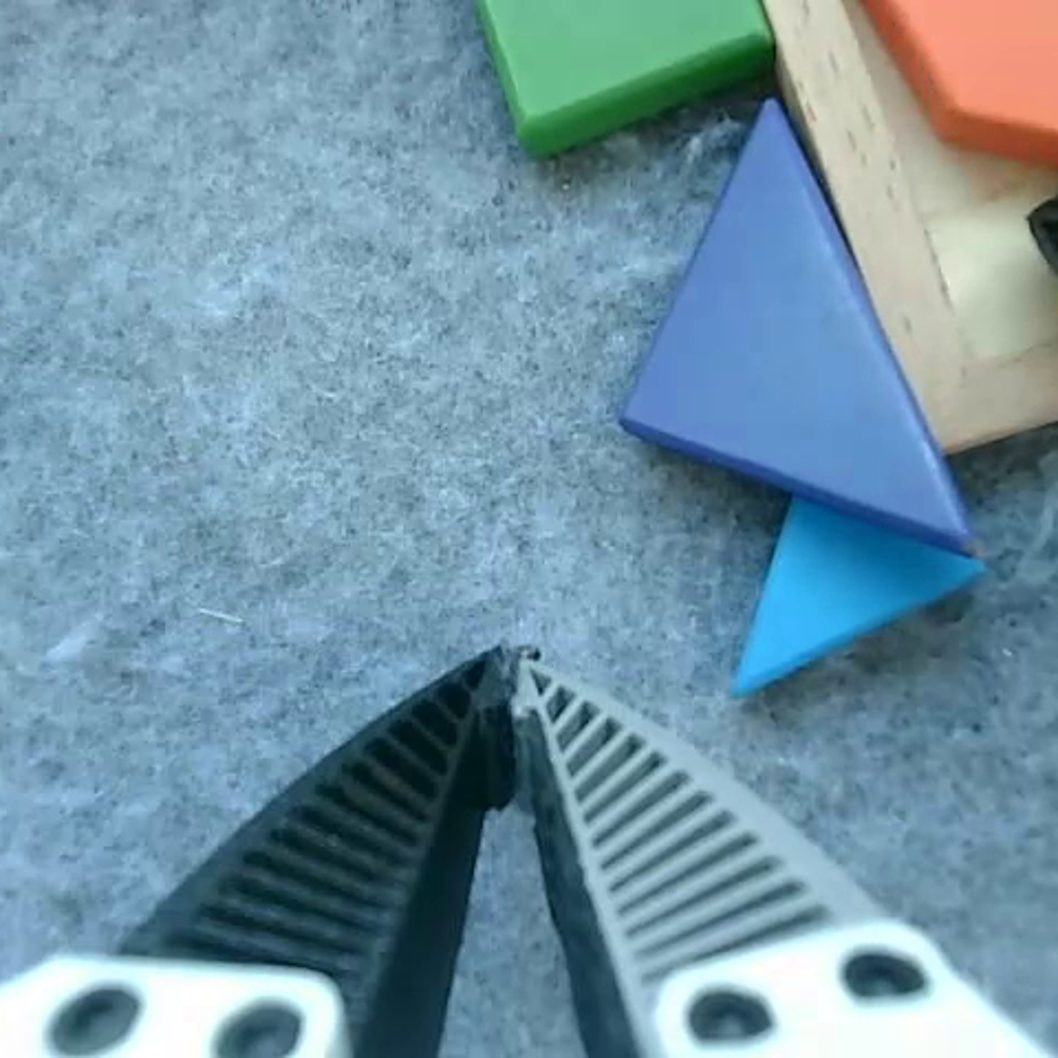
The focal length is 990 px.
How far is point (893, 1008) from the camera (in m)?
0.07
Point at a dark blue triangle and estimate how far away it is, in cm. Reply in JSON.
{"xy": [801, 351], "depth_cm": 12.0}
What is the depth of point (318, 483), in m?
0.14
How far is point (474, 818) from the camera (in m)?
0.11
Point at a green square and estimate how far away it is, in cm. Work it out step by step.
Pixel: (616, 56)
Opposite edges: (501, 79), (770, 79)
Apparent size = 770 - 501 = 269 px
Actual size: about 3.7 cm
Distance from the camera = focal length * actual size / apparent size = 990 * 3.7 / 269 = 13.6 cm
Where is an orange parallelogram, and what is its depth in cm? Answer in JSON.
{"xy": [1032, 65], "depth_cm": 12.2}
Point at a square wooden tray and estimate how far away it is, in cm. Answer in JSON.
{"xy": [970, 296], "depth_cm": 12.5}
